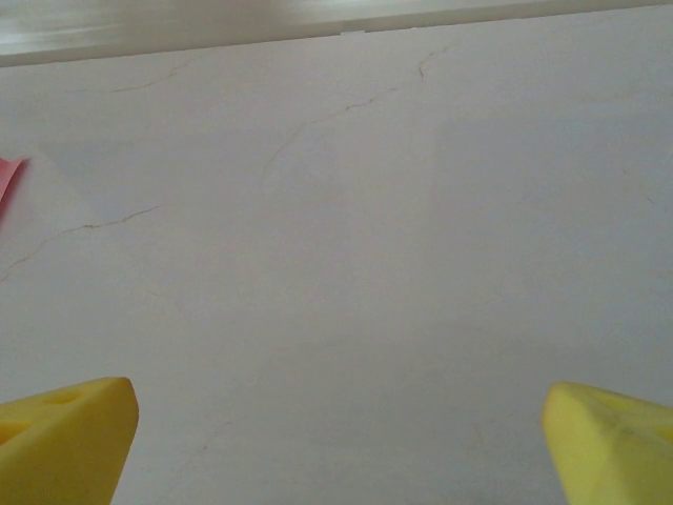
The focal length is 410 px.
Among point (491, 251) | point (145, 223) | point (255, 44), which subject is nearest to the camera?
point (491, 251)

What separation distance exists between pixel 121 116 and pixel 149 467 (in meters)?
0.280

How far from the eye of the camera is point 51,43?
1.444 feet

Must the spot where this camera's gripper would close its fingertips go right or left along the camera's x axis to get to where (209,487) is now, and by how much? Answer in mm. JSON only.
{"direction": "left", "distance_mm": 47}

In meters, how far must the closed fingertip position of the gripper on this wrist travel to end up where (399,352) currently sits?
0.085

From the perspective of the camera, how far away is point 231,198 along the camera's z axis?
0.250m

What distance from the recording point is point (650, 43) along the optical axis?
0.970ft

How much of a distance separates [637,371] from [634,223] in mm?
80

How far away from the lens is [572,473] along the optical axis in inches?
3.30

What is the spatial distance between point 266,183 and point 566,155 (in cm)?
17.7

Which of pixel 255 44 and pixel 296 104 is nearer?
pixel 296 104

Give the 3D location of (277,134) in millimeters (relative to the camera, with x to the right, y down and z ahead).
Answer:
(-40, -82, 287)

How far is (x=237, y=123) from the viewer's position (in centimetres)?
30.1

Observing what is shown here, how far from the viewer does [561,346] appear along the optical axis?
0.166m

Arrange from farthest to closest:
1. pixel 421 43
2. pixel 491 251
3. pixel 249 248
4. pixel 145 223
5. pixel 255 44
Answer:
pixel 255 44 > pixel 421 43 > pixel 145 223 > pixel 249 248 > pixel 491 251

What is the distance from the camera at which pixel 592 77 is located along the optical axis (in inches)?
11.03

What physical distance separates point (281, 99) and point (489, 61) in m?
0.160

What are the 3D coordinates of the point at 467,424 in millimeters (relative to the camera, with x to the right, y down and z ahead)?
(49, 64, 153)

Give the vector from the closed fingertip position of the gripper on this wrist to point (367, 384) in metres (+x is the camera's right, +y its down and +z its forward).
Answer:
(0.012, 0.020, 0.073)

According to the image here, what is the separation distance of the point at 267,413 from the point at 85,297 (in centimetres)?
12.4

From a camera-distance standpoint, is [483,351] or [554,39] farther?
[554,39]

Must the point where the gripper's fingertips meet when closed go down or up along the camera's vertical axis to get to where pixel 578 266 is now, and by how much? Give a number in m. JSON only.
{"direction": "up", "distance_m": 0.027}

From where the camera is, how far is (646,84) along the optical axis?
266 millimetres

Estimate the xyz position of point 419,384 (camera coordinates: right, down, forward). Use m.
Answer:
(0.034, 0.053, 0.165)

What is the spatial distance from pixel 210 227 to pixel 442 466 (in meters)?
0.168

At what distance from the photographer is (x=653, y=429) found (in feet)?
0.228
